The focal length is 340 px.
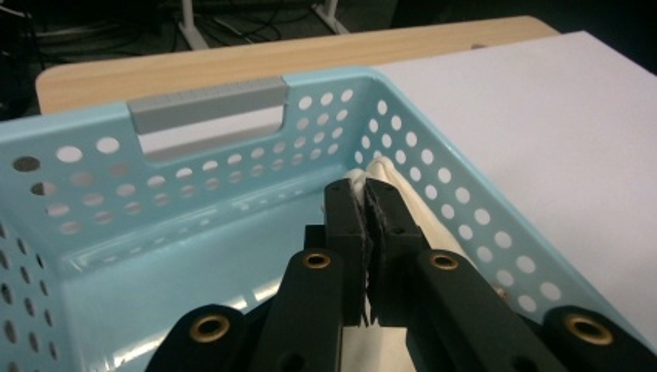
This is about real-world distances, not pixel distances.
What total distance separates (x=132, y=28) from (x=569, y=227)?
169.3 centimetres

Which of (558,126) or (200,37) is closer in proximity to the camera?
(558,126)

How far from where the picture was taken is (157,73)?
324mm

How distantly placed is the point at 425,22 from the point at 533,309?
1673mm

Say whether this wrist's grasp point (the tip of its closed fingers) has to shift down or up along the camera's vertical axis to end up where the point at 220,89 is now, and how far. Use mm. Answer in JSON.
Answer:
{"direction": "up", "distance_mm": 58}

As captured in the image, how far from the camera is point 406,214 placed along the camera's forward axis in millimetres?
88

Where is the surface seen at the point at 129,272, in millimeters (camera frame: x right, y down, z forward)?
(-114, 49, 191)

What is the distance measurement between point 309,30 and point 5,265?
1823 mm

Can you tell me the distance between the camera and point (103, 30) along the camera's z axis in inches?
53.92

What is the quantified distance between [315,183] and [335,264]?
0.186 metres

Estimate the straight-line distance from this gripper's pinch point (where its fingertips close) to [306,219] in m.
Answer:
0.127

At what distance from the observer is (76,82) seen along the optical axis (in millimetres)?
296

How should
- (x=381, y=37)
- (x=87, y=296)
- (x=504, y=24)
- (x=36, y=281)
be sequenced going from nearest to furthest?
1. (x=36, y=281)
2. (x=87, y=296)
3. (x=381, y=37)
4. (x=504, y=24)

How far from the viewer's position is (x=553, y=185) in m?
0.320

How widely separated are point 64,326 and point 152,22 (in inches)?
62.24

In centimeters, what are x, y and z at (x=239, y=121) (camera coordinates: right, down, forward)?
(-7.4, -5.4, 28.1)

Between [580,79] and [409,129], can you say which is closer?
[409,129]

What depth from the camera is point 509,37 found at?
0.568m

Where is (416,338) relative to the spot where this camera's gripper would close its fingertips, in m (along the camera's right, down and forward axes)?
(0.010, 0.026, -0.040)

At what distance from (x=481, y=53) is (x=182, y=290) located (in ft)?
1.528

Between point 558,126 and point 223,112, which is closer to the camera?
point 223,112

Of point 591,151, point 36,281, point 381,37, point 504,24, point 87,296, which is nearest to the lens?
point 36,281

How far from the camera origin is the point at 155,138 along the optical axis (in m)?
0.254

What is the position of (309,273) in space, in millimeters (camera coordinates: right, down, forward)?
(-4, 18, 68)

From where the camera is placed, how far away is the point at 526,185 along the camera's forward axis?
0.312 metres

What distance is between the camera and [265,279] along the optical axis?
0.674 ft

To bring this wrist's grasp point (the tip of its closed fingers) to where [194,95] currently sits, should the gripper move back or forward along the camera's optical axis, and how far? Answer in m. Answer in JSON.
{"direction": "forward", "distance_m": 0.053}
